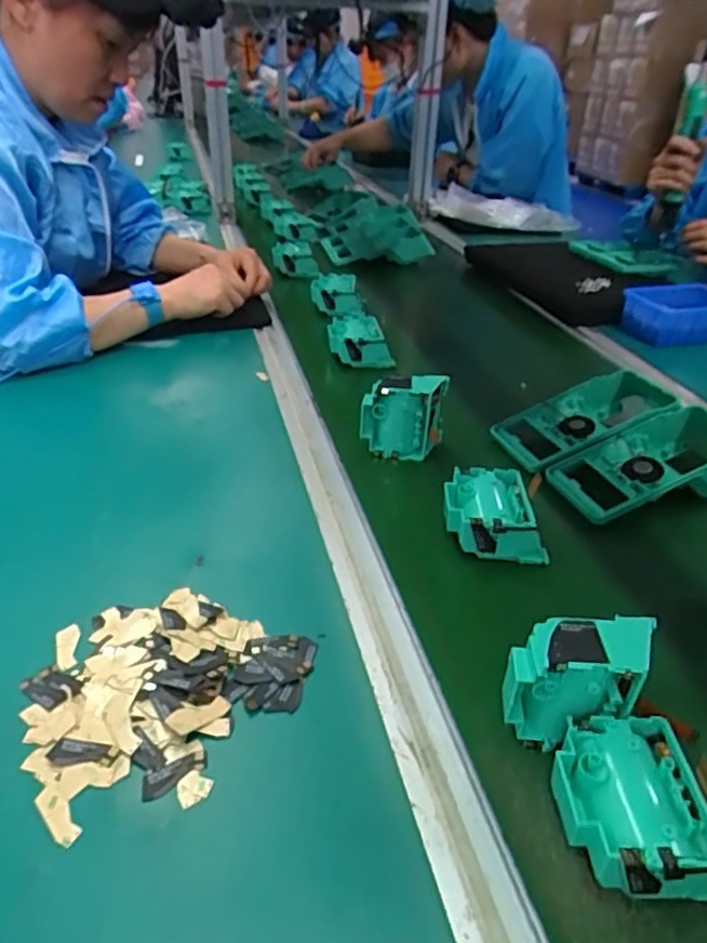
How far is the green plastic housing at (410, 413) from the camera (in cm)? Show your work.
Edge pixels: (359, 418), (442, 418)
True span ≈ 7.8 cm
Apparent span = 442 - 359 = 83 px
Focal length ≈ 640 px
Distance = focal length · true span / apparent span = 640 · 7.8 / 83 = 60.1 cm
